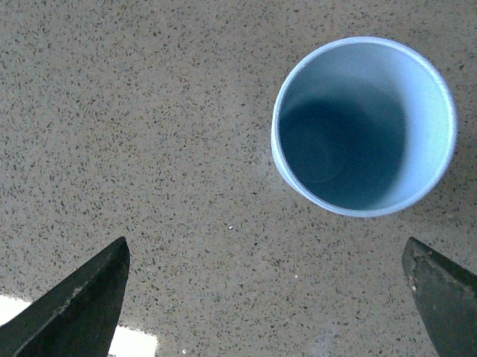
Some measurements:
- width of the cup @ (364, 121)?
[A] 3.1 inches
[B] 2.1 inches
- [A]
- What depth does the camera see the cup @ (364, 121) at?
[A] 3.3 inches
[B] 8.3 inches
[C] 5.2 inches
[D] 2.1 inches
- [B]
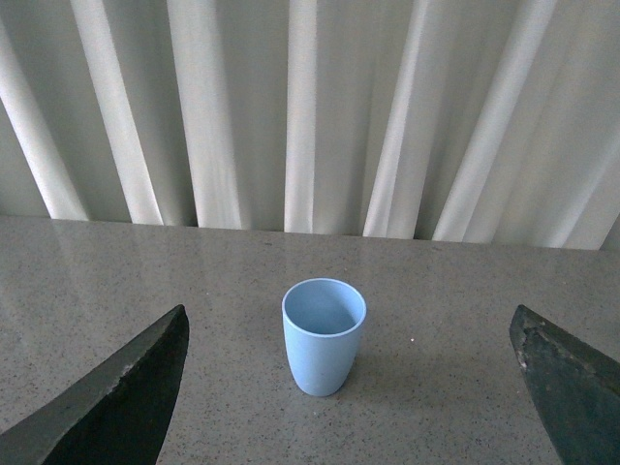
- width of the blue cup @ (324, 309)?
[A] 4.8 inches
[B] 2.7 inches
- [B]
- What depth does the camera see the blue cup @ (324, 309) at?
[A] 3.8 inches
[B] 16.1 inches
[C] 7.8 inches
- [B]
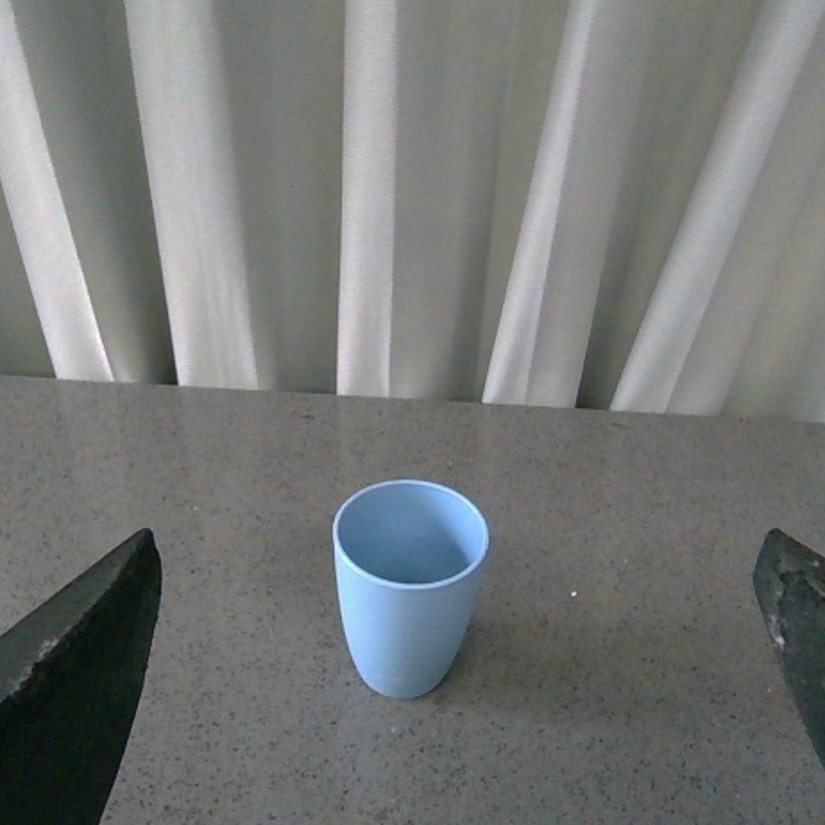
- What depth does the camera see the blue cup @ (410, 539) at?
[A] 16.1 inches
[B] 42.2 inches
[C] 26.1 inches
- [A]
